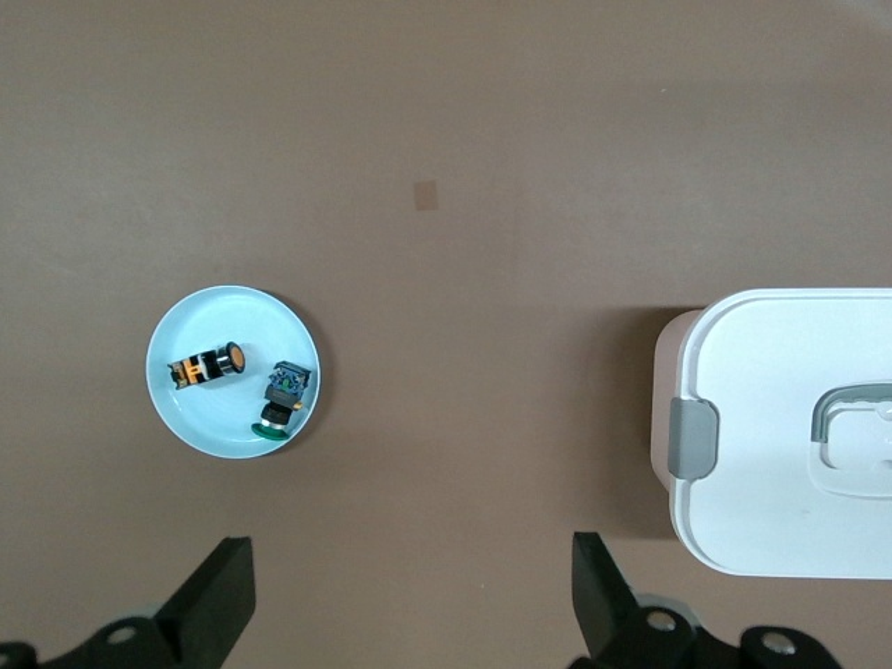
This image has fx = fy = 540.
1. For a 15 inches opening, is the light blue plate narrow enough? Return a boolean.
True
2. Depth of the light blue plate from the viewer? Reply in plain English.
That's 23.3 inches.
